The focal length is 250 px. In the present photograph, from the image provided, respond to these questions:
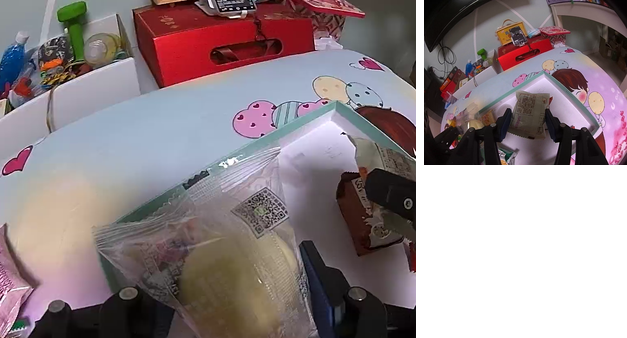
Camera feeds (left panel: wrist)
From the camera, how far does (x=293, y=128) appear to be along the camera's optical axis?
24.7 centimetres

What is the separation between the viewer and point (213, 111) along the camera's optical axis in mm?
303

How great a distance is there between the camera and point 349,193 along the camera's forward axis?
188mm

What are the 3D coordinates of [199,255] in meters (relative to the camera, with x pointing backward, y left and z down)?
(-0.093, 0.004, 0.033)

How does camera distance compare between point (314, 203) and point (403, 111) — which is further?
point (403, 111)

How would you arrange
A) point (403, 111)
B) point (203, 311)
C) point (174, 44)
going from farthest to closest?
1. point (174, 44)
2. point (403, 111)
3. point (203, 311)

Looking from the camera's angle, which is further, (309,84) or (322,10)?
(322,10)

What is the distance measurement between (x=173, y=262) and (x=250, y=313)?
36mm

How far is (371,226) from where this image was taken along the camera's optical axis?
6.43 inches

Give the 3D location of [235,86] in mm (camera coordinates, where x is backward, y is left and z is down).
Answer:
(-334, -36, -115)

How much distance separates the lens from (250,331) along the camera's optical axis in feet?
0.275

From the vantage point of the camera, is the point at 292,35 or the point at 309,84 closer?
the point at 309,84

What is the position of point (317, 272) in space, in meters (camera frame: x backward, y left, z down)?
(-0.083, -0.041, 0.040)

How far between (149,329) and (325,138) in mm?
262

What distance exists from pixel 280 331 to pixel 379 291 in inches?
5.27

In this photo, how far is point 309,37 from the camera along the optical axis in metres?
0.448

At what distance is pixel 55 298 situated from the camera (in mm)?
171

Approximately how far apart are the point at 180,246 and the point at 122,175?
17.2cm

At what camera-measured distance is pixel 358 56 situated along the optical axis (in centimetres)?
38.4

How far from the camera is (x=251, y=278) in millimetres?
88

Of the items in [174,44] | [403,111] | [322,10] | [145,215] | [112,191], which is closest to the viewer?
[145,215]

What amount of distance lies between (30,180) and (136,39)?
411 millimetres

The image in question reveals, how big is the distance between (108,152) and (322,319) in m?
0.263
